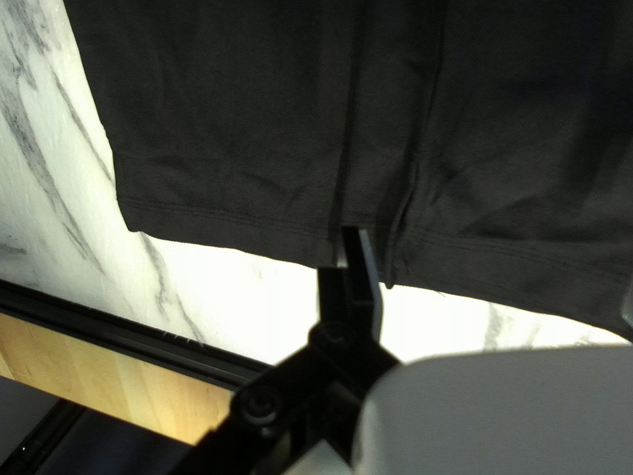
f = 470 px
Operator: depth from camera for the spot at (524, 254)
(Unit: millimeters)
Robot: 201 millimeters, roughly.
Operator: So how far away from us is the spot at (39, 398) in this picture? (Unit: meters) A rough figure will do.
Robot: About 0.62 meters.
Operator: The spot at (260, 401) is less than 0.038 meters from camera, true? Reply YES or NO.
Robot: NO.
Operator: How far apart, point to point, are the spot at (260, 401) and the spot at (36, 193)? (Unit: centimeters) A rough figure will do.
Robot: approx 25 centimeters
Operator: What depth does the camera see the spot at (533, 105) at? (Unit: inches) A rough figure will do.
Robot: Estimated at 7 inches.
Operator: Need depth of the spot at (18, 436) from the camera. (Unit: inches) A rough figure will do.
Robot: Around 24 inches.
